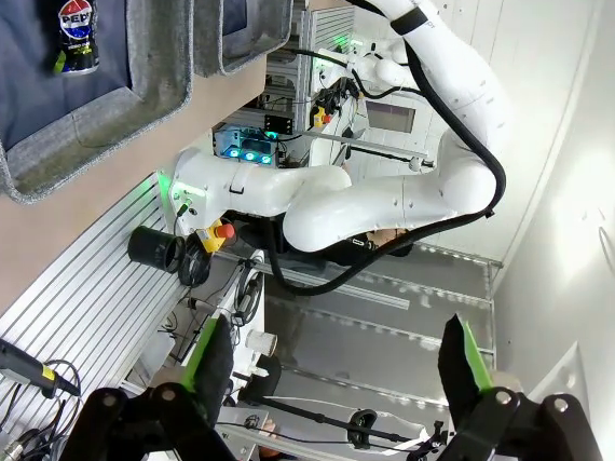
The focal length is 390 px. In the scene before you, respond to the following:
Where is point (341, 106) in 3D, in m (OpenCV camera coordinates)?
(0.197, -0.727, 2.212)

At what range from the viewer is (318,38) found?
180.3 cm

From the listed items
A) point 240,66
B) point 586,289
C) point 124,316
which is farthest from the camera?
point 586,289

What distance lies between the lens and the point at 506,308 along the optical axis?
10.616ft

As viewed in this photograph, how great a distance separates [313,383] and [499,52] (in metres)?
3.032

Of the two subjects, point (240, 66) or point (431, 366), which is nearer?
point (240, 66)

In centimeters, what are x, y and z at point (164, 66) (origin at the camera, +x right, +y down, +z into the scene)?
(-18.8, -21.4, 45.8)

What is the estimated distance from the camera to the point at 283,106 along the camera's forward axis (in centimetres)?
195.8

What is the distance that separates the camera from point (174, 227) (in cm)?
89.0

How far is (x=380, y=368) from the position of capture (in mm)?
3006

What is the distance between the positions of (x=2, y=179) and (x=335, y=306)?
3.318 m

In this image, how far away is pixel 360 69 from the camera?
1.740m

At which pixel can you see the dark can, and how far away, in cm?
[76, 24], 28.5 cm

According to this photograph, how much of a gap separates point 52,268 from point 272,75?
1.529 metres

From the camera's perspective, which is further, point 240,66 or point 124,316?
point 124,316

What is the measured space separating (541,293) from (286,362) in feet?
6.918

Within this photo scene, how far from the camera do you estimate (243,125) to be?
7.038ft

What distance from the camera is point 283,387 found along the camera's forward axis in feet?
9.534
